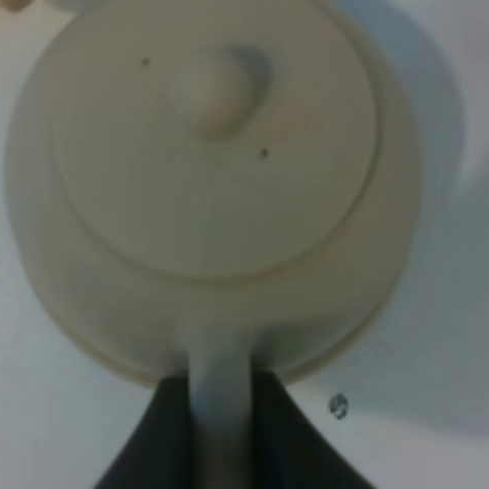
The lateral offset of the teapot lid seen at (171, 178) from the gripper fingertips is 6 mm to the left.
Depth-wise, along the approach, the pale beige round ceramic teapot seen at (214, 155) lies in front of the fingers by 47 mm.
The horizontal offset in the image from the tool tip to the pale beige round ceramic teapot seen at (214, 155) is 4 mm to the right.
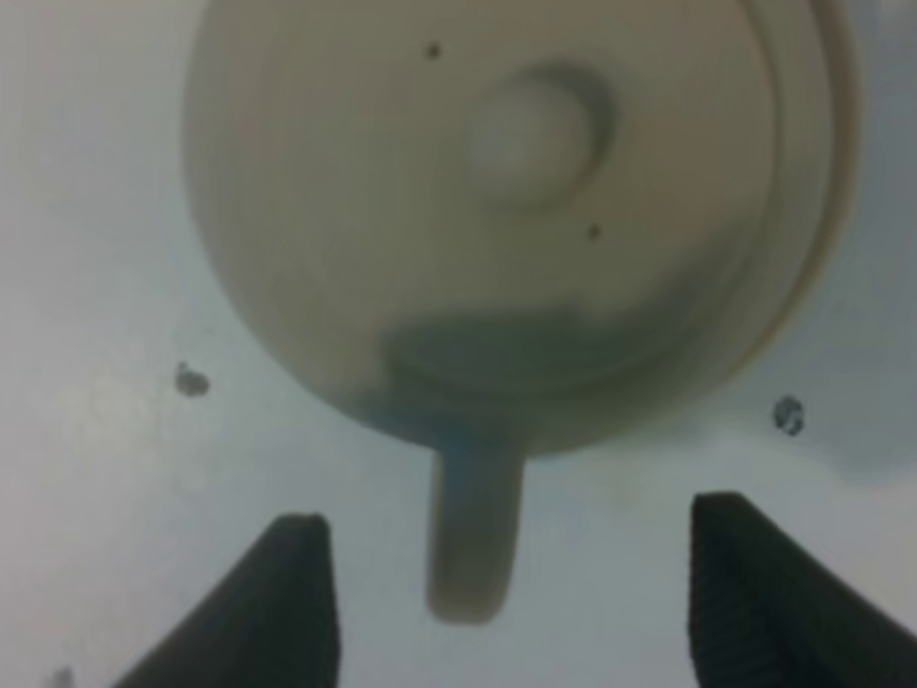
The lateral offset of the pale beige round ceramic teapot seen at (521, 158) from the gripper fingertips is 9 mm to the right.
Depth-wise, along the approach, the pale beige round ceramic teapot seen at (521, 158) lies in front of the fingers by 70 mm.
